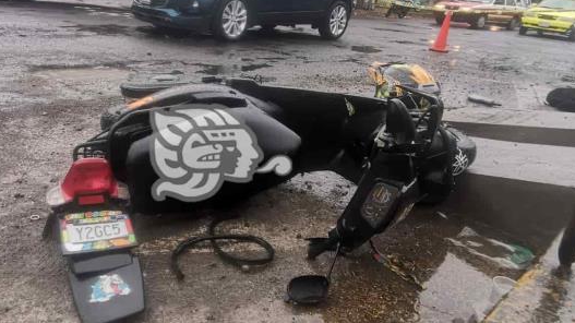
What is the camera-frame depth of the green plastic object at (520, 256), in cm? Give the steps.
Edges: (509, 256), (534, 256)
Actual size across the line of sight: about 11.7 cm
Apparent size = 534 - 509 = 25 px
Focal length: about 510 px
Depth = focal length * actual size / apparent size = 510 * 11.7 / 25 = 238.7 cm
